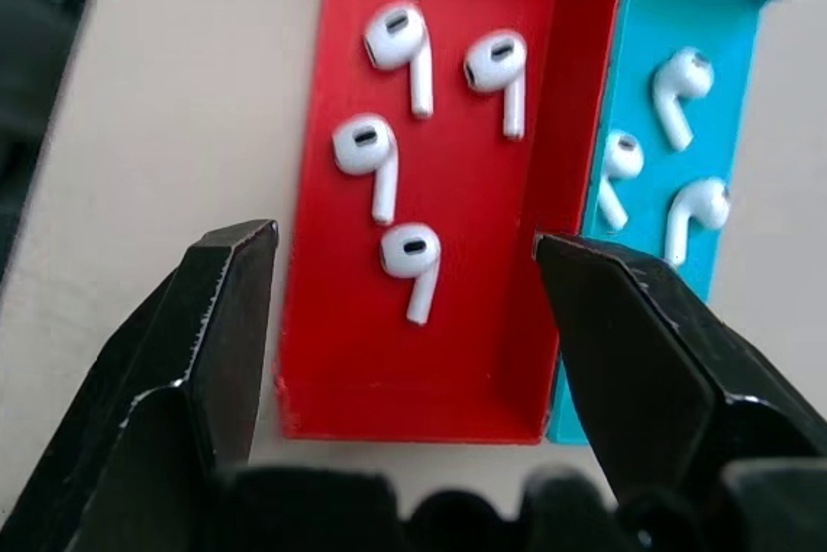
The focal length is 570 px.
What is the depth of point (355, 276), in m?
0.172
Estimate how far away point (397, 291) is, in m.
0.174
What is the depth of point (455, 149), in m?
0.174
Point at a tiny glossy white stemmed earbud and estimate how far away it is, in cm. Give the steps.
Pixel: (396, 34)
Edge pixels: (376, 67), (430, 56)
Apparent span = √((430 - 376)² + (67 - 56)²) = 55 px
Real span ≈ 1.6 cm
Distance from the camera = focal length · real span / apparent span = 570 · 1.6 / 55 = 16.6 cm
